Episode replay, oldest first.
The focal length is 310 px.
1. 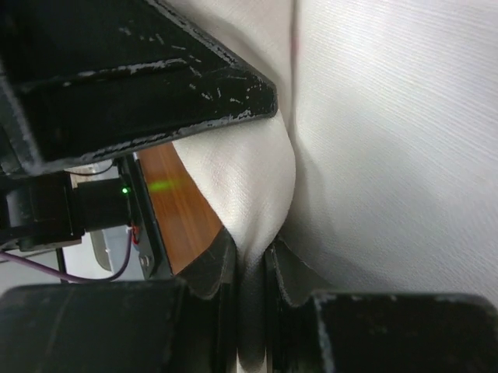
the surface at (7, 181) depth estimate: 30 centimetres
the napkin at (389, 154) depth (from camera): 9 centimetres
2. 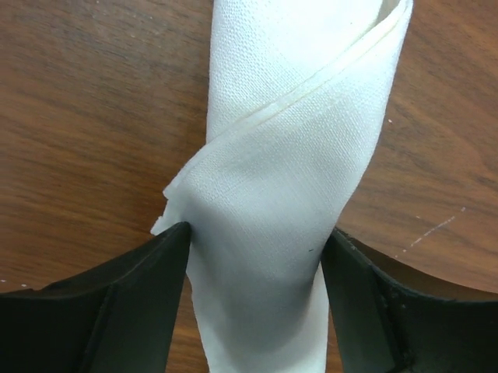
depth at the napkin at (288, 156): 11 centimetres
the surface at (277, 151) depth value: 11 centimetres
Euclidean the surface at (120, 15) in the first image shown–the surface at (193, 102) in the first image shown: 3 centimetres
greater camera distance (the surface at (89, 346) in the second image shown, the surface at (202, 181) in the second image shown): The surface at (202, 181) in the second image shown
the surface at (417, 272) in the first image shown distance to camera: 9 centimetres
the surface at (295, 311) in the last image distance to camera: 13 centimetres
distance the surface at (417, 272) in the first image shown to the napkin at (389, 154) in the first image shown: 4 centimetres
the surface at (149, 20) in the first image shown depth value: 9 centimetres
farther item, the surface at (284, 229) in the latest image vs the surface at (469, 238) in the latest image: The surface at (469, 238) in the latest image
